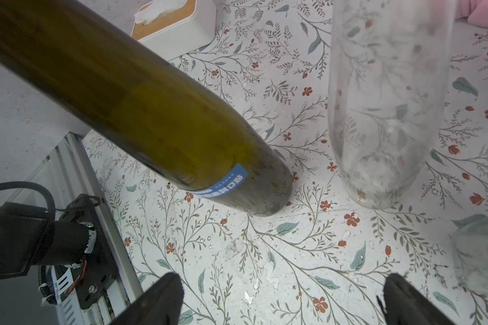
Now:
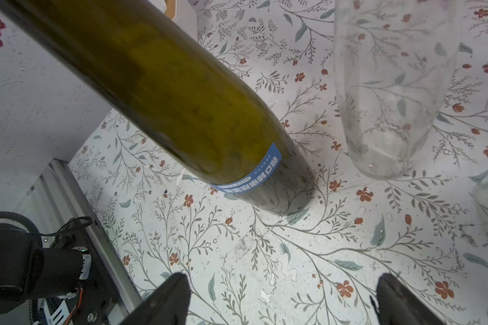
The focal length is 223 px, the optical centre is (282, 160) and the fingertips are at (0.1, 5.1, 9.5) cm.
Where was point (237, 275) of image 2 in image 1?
[225, 274]
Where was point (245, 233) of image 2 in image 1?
[237, 236]
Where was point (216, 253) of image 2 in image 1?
[208, 250]
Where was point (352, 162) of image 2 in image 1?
[344, 186]
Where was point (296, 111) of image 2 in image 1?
[299, 125]
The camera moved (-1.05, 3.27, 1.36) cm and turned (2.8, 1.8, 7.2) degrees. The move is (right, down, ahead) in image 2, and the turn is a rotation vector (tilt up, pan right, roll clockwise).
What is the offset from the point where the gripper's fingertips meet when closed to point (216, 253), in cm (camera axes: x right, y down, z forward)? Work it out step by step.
In image 1: (208, 250)
Lens distortion: small
Corrected for the turn = (208, 250) rotated by (-2.8, -1.8, -7.2) degrees = (211, 273)
Disparity in y = 273 - 253 = 20 px
Pixels from centre = 273 - 160 = 113 px
Depth = (focal length * move down - pixels from centre * move ahead) / disparity = (223 * 3.27 - 113 * 1.36) / 20 = (729.21 - 153.68) / 20 = 575.53 / 20 = 28.8 cm
Right of the camera: about -8.5 cm
Down from the camera: about 11.2 cm
From the fingertips = (right, down, depth) - fingertips = (-8.5, 11.2, 28.8) - (0.1, 5.1, 9.5) = (-8.6, 6.1, 19.3) cm
If I closed now, would that point be between the fingertips? no
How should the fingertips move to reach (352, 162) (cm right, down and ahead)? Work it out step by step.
In image 1: (344, 186)
Lens distortion: small, but non-square pixels can throw off triangulation
Estimated depth: about 25.9 cm
Right of the camera = (x - centre x) * depth / focal length = (352 - 282) * 25.9 / 223 = 8.1 cm
Down from the camera = (y - centre y) * depth / focal length = (162 - 160) * 25.9 / 223 = 0.2 cm
From the fingertips = (right, down, depth) - fingertips = (8.1, 0.2, 25.9) - (0.1, 5.1, 9.5) = (8.0, -4.9, 16.4) cm
If I closed now, would that point be between the fingertips? no
